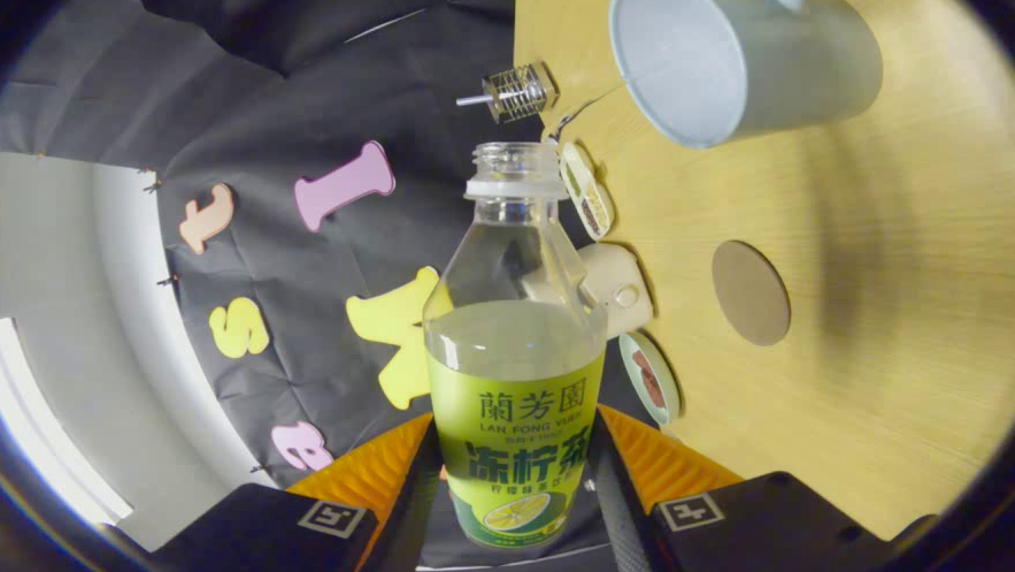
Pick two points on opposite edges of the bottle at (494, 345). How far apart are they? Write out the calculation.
Real span ~ 5.1 cm
Endpoints: (427, 345), (605, 345)
Apparent span = 605 - 427 = 178 px
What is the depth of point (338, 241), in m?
0.837
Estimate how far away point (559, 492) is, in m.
0.107
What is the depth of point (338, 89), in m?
0.802
